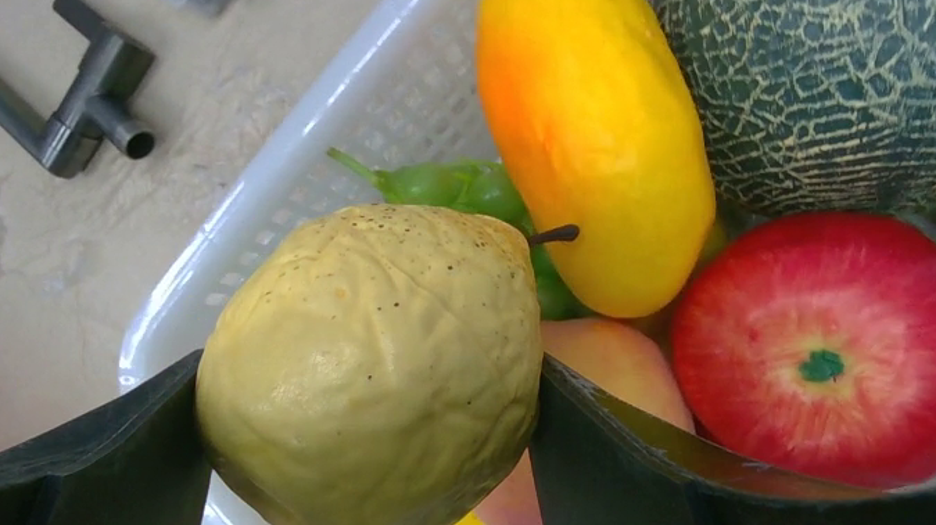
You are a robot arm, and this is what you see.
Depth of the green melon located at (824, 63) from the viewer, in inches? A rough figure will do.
6 inches
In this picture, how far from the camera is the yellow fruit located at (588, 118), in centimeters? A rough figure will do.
15 centimeters
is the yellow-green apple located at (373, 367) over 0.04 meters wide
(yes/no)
Yes
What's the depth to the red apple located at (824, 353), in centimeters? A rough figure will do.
15 centimeters
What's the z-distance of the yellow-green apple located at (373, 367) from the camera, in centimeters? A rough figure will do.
10 centimeters
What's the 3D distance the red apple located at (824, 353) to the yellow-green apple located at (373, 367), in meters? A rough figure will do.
0.12 meters
